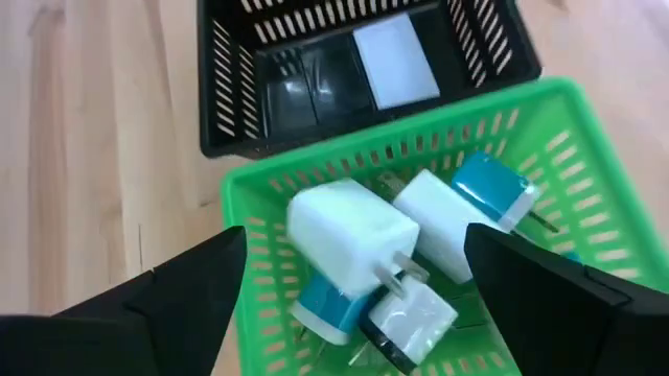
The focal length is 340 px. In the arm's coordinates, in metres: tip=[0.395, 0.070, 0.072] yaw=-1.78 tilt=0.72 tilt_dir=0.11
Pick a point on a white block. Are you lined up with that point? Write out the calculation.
White block: pixel (350, 239)
Where the gripper would land, going straight down: (381, 256)
Offset right in the picture ≈ -0.014 m
Offset up in the picture ≈ 0.007 m
Picture right, in the arm's axes = (cos(yaw), sin(yaw)) = (cos(-1.78), sin(-1.78)) = (-0.208, -0.978)
Picture up, in the arm's axes = (-sin(yaw), cos(yaw)) = (0.978, -0.208)
Move = offset right × picture right + offset up × picture up = -0.014 × (-0.208, -0.978) + 0.007 × (0.978, -0.208) = (0.010, 0.012) m
Goal = tip + move = (0.395, 0.070) + (0.010, 0.012) = (0.405, 0.082) m
Length of the move = √(0.010² + 0.012²) = 0.016 m
Lined up (within 0.02 m)? 0.016 < 0.02, so yes
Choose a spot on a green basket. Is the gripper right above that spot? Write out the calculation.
Green basket: pixel (544, 124)
Where the gripper would land, going straight down: (381, 256)
Offset right in the picture ≈ 0.072 m
Offset up in the picture ≈ 0.053 m
Picture right, in the arm's axes = (cos(yaw), sin(yaw)) = (cos(-1.78), sin(-1.78)) = (-0.208, -0.978)
Picture up, in the arm's axes = (-sin(yaw), cos(yaw)) = (0.978, -0.208)
Move = offset right × picture right + offset up × picture up = 0.072 × (-0.208, -0.978) + 0.053 × (0.978, -0.208) = (0.037, -0.081) m
Goal = tip + move = (0.395, 0.070) + (0.037, -0.081) = (0.432, -0.011) m
Length of the move = √(0.037² + (-0.081)²) = 0.089 m
Lined up (within 0.02 m)? 0.089 ≥ 0.02, so no
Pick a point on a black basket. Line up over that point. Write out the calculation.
Black basket: pixel (261, 94)
Where the gripper would land, going straight down: (381, 256)
Offset right in the picture ≈ -0.078 m
Offset up in the picture ≈ 0.109 m
Picture right, in the arm's axes = (cos(yaw), sin(yaw)) = (cos(-1.78), sin(-1.78)) = (-0.208, -0.978)
Picture up, in the arm's axes = (-sin(yaw), cos(yaw)) = (0.978, -0.208)
Move = offset right × picture right + offset up × picture up = -0.078 × (-0.208, -0.978) + 0.109 × (0.978, -0.208) = (0.123, 0.054) m
Goal = tip + move = (0.395, 0.070) + (0.123, 0.054) = (0.518, 0.124) m
Length of the move = √(0.123² + 0.054²) = 0.134 m
Lined up before moving (within 0.02 m)? 0.134 ≥ 0.02, so no
